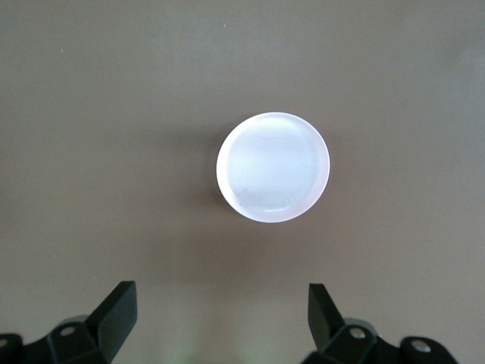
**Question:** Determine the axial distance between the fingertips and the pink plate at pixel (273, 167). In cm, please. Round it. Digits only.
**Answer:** 34

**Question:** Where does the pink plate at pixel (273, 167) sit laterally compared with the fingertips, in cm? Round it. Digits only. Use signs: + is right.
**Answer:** 6

